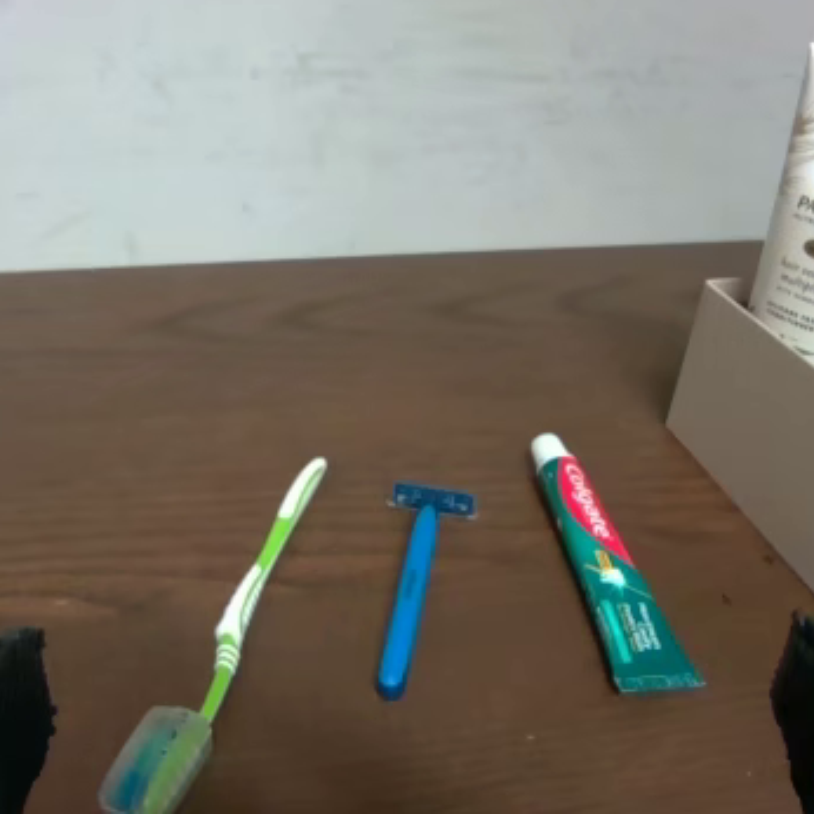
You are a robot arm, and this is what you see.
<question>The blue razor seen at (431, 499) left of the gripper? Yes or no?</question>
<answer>No.</answer>
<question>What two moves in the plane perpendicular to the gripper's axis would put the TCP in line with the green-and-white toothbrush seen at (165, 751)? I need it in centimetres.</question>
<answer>It's 7.5 cm to the left and 14.1 cm down in the gripper's frame.</answer>
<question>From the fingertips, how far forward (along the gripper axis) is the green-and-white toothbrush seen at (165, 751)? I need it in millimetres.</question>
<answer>Something like 99 mm.</answer>
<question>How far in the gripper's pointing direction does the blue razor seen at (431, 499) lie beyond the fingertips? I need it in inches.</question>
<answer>9.2 in forward.</answer>
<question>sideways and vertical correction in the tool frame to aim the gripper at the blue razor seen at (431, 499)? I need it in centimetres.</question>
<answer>The sideways and vertical offset from the gripper's axis to the blue razor seen at (431, 499) is 1.5 cm to the right and 13.5 cm down.</answer>
